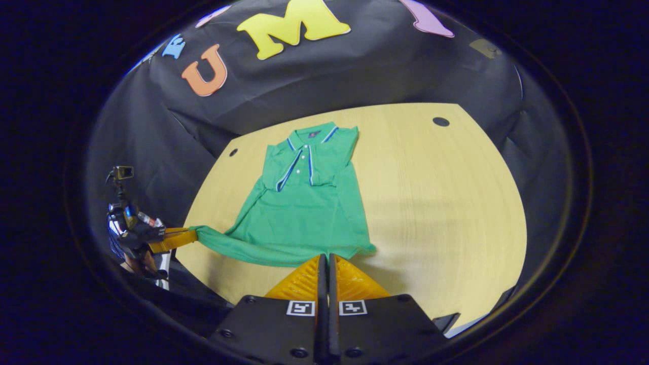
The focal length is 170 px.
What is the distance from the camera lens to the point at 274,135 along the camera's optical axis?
2.009ft

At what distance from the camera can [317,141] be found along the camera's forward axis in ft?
1.56

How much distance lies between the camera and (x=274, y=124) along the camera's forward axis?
0.68 meters

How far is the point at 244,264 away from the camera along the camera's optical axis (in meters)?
0.30

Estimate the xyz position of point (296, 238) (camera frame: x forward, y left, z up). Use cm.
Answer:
(30.7, 5.7, -11.5)

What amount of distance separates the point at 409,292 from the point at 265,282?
0.27 meters

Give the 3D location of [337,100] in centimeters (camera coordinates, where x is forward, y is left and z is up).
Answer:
(53.0, -4.4, 36.2)

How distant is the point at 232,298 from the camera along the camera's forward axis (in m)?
0.25

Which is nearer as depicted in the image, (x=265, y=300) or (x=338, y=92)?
(x=265, y=300)

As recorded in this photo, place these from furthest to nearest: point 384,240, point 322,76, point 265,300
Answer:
point 322,76 > point 384,240 > point 265,300

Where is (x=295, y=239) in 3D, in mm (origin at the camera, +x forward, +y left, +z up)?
(306, 59, -119)

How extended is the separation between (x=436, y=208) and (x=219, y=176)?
0.73 meters

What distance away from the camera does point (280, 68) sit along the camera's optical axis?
1.375 ft

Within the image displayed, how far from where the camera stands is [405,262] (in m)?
0.21

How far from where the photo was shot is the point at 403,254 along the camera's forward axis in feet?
0.73

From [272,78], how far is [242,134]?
0.40 m

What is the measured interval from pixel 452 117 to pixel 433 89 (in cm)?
14.4

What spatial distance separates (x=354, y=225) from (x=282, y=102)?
585 millimetres

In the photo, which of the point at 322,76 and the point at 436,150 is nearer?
the point at 436,150

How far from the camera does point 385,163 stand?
346 mm

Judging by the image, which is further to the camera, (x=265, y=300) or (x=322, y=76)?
(x=322, y=76)

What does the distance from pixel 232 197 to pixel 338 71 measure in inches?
22.72

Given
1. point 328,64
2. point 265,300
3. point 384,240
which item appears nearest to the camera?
point 265,300
